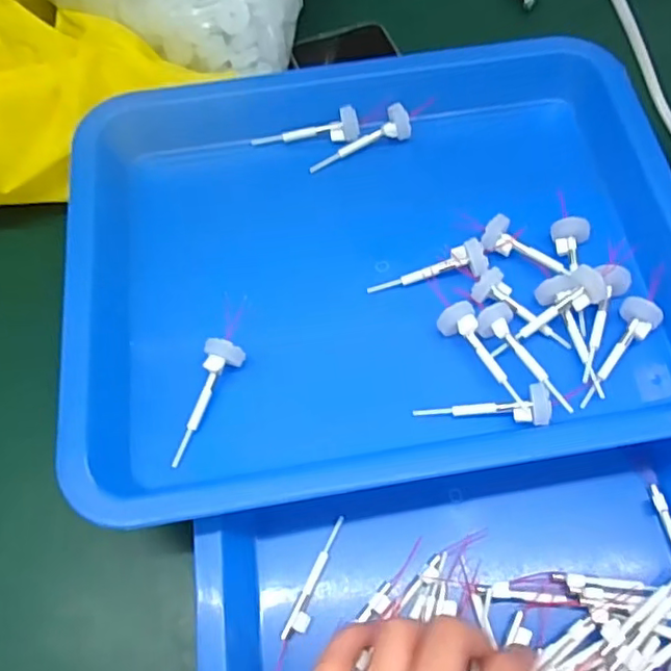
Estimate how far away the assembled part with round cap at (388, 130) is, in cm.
38.3
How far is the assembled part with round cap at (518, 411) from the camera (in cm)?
31.0
